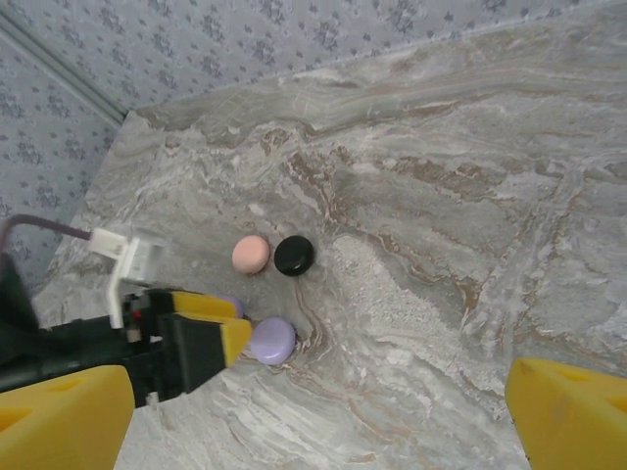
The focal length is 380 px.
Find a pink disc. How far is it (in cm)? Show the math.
Position in the image: (251, 252)
Edges: (250, 236), (250, 273)
Span in the image = 273 − 236 = 37 px
Real span ≈ 4.7 cm
Distance = focal length × real span / span in the image = 380 × 4.7 / 37 = 48.3 cm
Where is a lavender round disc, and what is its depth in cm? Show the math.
Position in the image: (272, 342)
Edges: (272, 317), (272, 364)
Span in the image = 364 − 317 = 47 px
Real span ≈ 5.0 cm
Distance = focal length × real span / span in the image = 380 × 5.0 / 47 = 40.4 cm
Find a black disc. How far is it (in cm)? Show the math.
Position in the image: (295, 252)
Edges: (294, 236), (294, 275)
Span in the image = 275 − 236 = 39 px
Real span ≈ 4.6 cm
Distance = focal length × real span / span in the image = 380 × 4.6 / 39 = 44.8 cm
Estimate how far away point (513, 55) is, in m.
0.450
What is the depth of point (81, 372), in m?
0.084
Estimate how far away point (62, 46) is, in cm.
72.4
